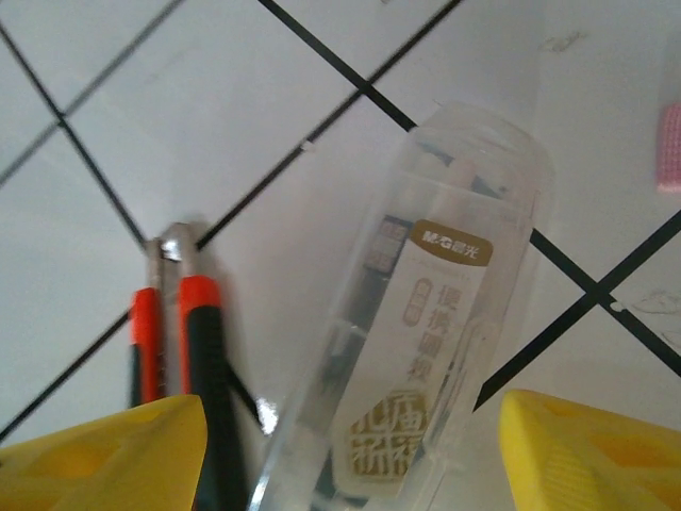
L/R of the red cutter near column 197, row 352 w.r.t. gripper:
left
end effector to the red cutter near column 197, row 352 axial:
1.4 inches
